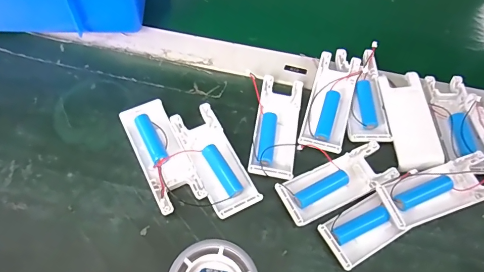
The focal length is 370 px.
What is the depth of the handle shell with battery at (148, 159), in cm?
31.7
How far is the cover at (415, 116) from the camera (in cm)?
34.6
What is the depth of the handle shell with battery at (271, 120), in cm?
34.0
